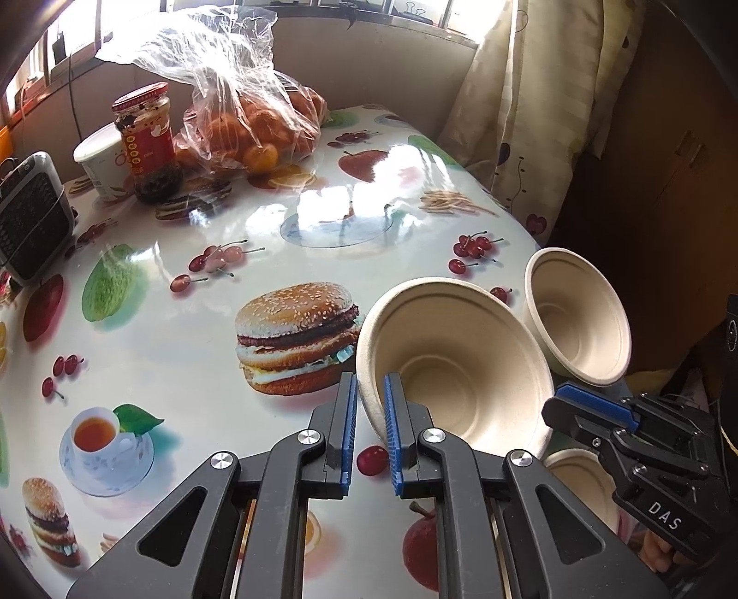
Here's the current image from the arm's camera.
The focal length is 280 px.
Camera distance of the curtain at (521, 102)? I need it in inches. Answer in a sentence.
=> It's roughly 12.6 inches from the lens.
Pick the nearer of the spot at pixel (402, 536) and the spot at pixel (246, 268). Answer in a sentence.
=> The spot at pixel (402, 536) is nearer the lens.
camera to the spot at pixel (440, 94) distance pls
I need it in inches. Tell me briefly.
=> Around 19.7 inches.
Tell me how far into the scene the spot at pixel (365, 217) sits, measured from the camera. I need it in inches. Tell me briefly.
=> Somewhere near 10.6 inches.
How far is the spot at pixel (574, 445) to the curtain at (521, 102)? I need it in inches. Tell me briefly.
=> Straight line: 19.1 inches.
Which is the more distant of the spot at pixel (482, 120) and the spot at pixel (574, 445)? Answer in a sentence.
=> The spot at pixel (482, 120) is more distant.
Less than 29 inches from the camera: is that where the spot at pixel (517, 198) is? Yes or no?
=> yes
